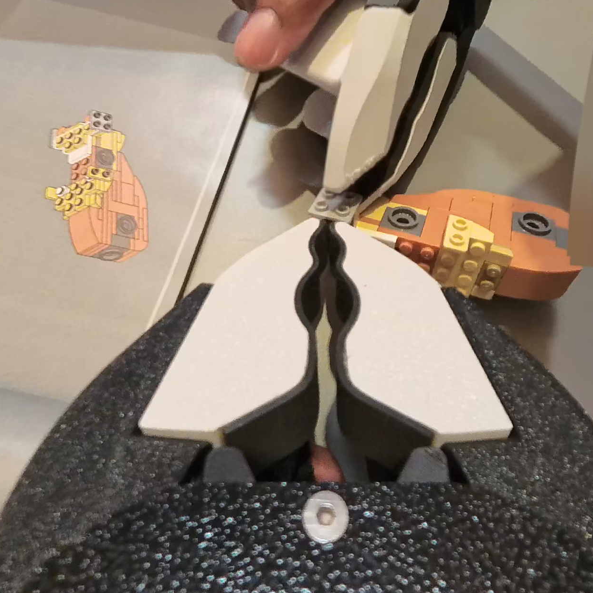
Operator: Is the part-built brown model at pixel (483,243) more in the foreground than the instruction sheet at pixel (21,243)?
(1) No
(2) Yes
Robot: 2
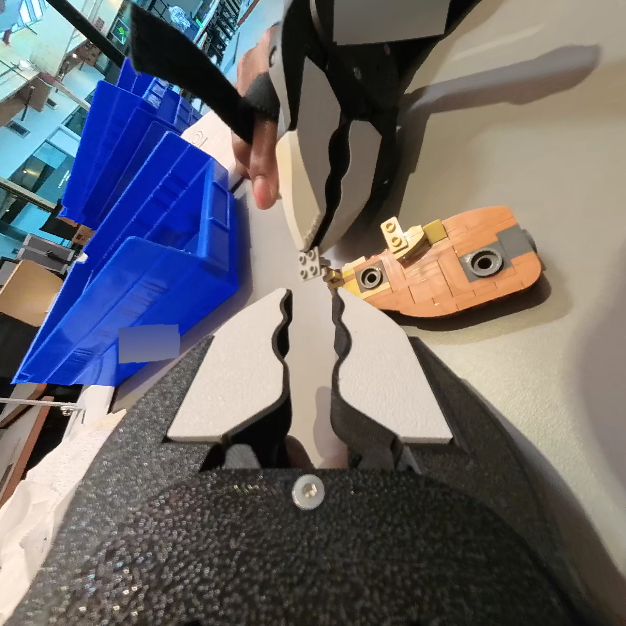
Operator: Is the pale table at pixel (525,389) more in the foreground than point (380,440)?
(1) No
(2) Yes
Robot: 1
